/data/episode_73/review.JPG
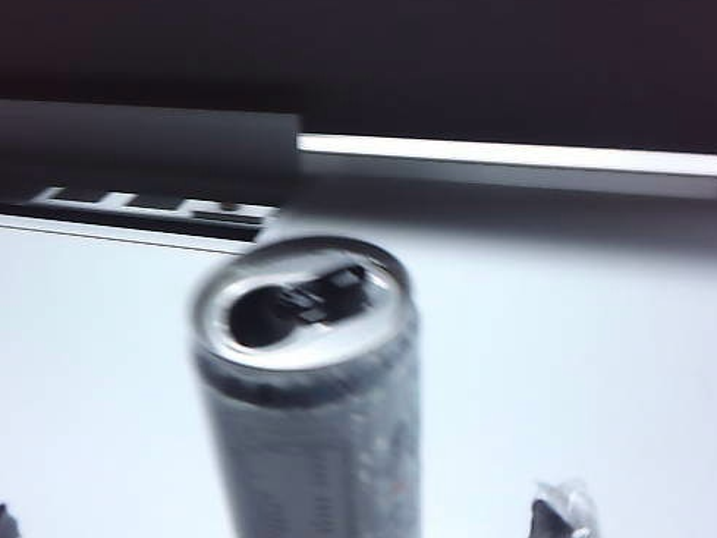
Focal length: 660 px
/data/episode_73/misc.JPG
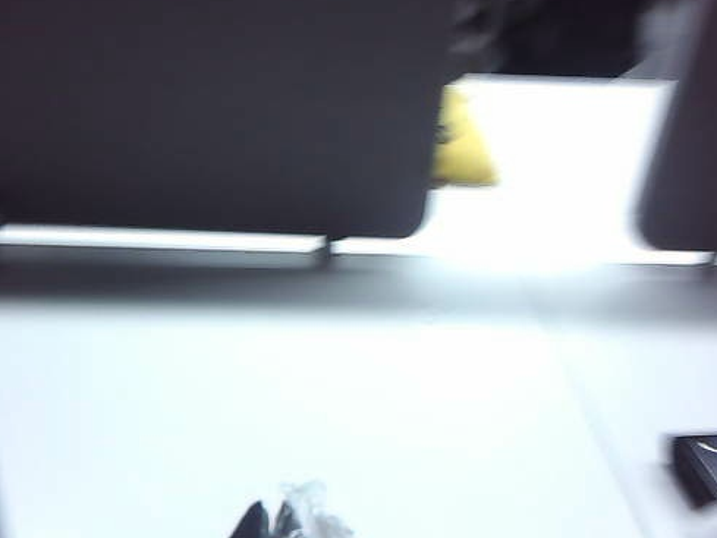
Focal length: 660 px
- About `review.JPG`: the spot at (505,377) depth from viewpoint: 33.7 centimeters
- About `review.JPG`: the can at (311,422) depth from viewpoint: 13.3 centimeters
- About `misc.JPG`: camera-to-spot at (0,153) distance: 59.7 centimeters
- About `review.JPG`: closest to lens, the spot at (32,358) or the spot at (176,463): the spot at (176,463)
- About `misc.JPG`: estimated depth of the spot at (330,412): 48.5 centimeters
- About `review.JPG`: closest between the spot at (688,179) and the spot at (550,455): the spot at (550,455)
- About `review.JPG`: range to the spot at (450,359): 35.0 centimeters
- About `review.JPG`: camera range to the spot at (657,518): 26.9 centimeters
